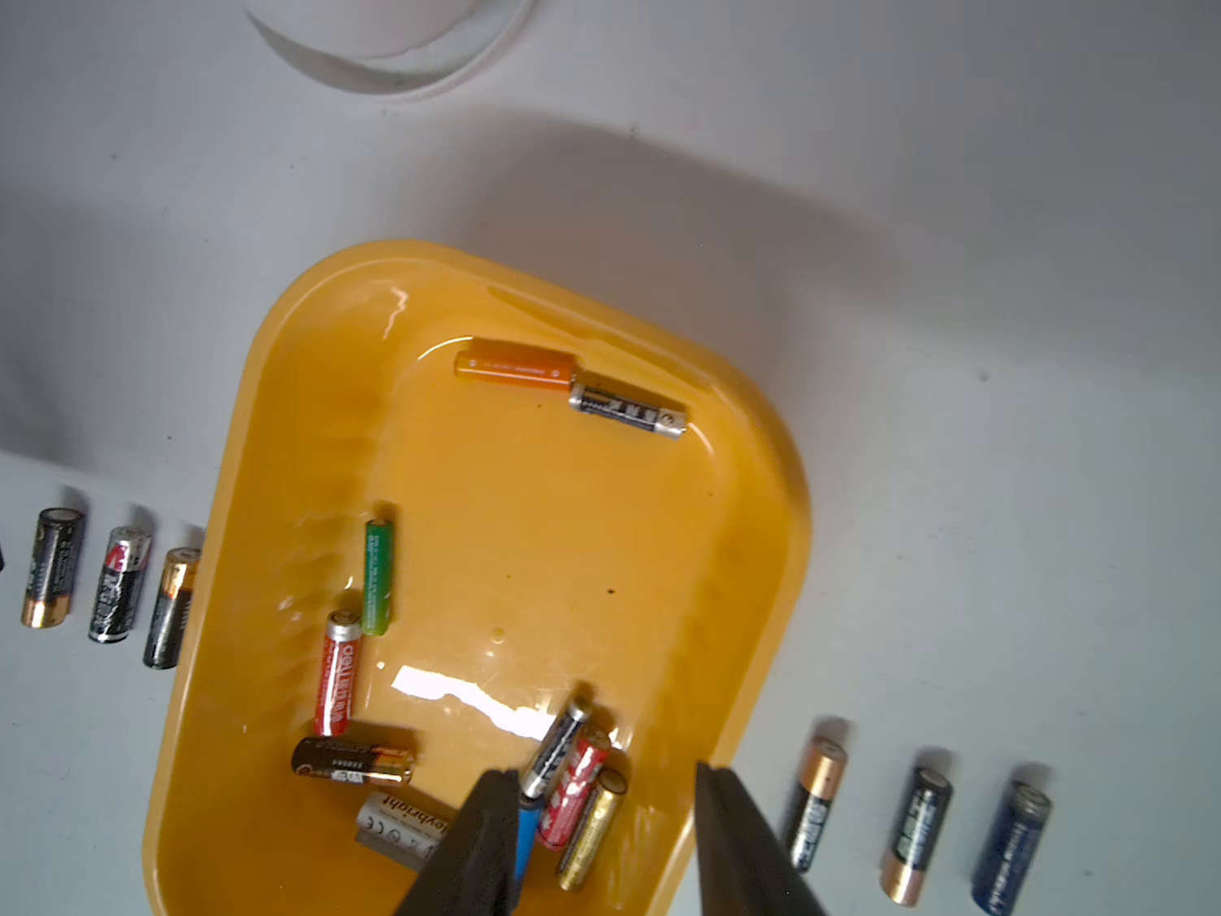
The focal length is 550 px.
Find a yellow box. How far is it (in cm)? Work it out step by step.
Pixel: (213, 678)
Opposite edges: (197, 585), (753, 707)
Size in pixels = sqrt((753 - 197)**2 + (707 - 585)**2) = 569 px
True size ~ 16.5 cm
Distance = focal length * true size / size in pixels = 550 * 16.5 / 569 = 15.9 cm
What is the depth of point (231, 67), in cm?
20.3
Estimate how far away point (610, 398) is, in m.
0.197
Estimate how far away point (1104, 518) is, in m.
0.194
